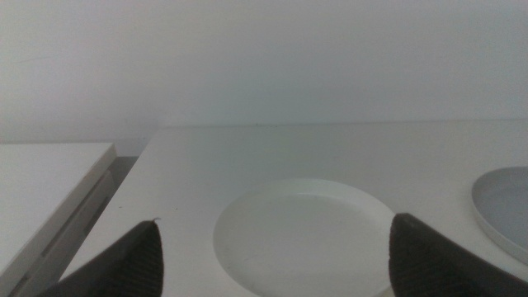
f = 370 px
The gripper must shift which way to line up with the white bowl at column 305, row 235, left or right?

right

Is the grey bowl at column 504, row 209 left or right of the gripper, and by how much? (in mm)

255 millimetres right

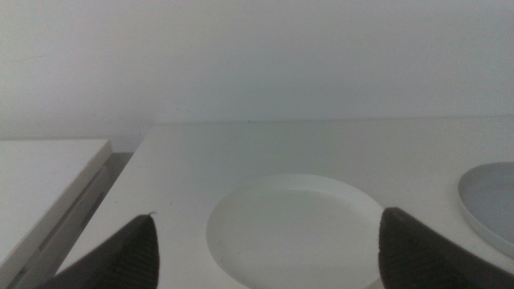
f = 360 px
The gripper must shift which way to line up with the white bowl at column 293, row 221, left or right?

right

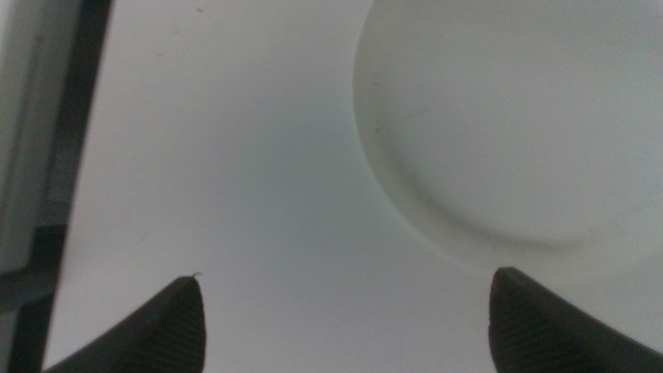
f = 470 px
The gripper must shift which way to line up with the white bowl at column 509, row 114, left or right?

right

